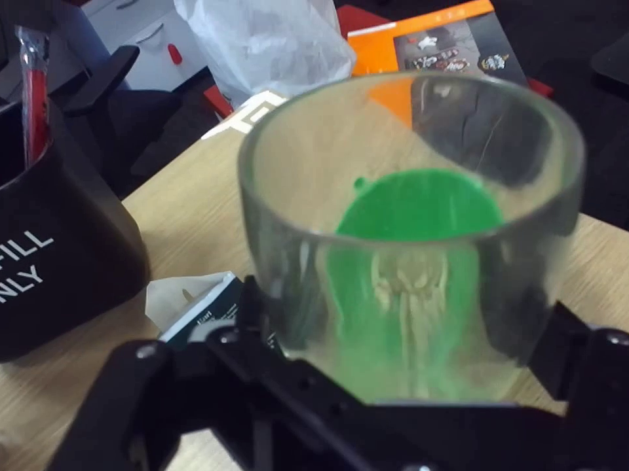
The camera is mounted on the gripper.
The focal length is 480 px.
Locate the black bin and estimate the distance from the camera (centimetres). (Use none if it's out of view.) x=72, y=275, 38.6 cm
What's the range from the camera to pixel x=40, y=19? Approximately 212.3 cm.
